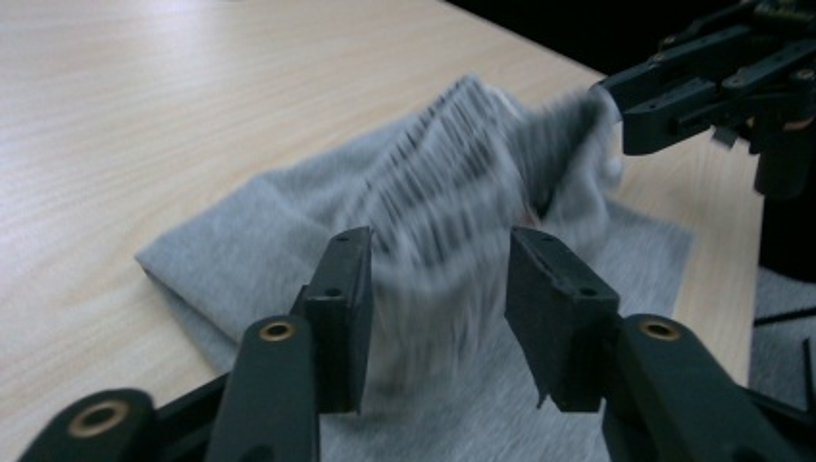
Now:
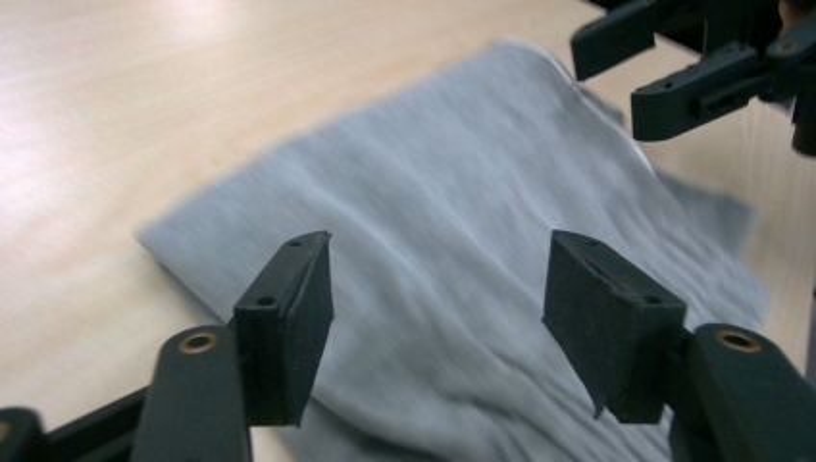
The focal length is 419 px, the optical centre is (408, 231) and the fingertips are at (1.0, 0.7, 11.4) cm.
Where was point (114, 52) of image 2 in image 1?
[111, 103]
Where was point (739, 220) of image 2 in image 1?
[684, 241]
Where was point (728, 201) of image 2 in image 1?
[674, 226]
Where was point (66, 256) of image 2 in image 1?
[72, 290]
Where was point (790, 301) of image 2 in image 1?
[735, 315]
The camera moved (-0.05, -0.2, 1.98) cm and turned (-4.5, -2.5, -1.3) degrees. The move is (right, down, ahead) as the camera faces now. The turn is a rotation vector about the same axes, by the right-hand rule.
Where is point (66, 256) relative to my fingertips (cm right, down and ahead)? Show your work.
Same point in image 1: (72, 290)
Lens distortion: small
Corrected for the turn = (72, 290) rotated by (4.5, 2.5, 1.3) degrees = (102, 248)
Shift in x = 102 - 66 = 36 px
Pixels from centre = 102 - 408 = -306 px
Depth = (focal length * move right - pixels from centre * move ahead) / shift = (419 * (-0.05) - (-306) * 1.98) / 36 = (-20.95 - (-605.88)) / 36 = 584.93 / 36 = 16.2 cm
Right of the camera ≈ -13.4 cm
Down from the camera ≈ 1.0 cm
From the fingertips = (right, down, depth) - fingertips = (-13.4, 1.0, 16.2) - (1.0, 0.7, 11.4) = (-14.4, 0.3, 4.8) cm
Between the fingers? no
